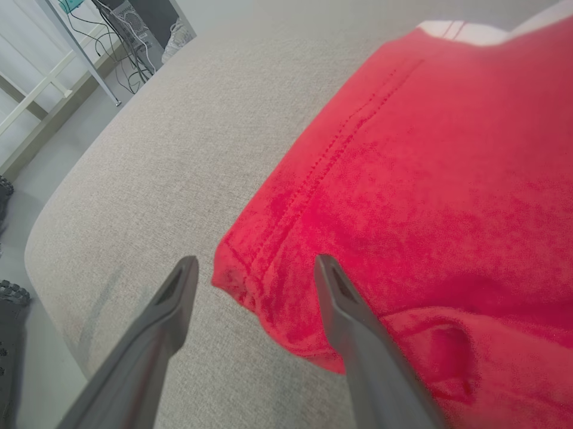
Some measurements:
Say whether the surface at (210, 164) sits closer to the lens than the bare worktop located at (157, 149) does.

Yes.

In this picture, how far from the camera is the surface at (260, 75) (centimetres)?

~26.6 centimetres.

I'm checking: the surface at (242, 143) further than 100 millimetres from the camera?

Yes.

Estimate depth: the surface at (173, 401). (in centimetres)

~14.2 centimetres.

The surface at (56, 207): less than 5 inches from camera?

No.

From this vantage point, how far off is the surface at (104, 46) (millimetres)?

~1547 millimetres.

